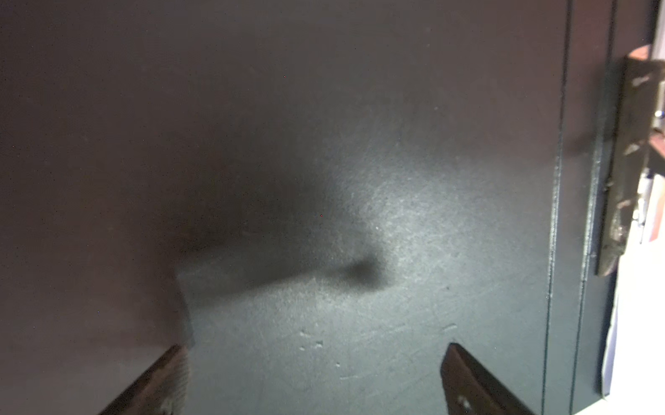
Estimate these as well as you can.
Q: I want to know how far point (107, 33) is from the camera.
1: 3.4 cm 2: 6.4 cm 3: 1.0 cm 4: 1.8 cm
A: 2
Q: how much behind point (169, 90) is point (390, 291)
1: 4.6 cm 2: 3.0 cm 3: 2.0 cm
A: 1
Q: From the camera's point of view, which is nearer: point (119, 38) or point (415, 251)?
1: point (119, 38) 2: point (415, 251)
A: 1
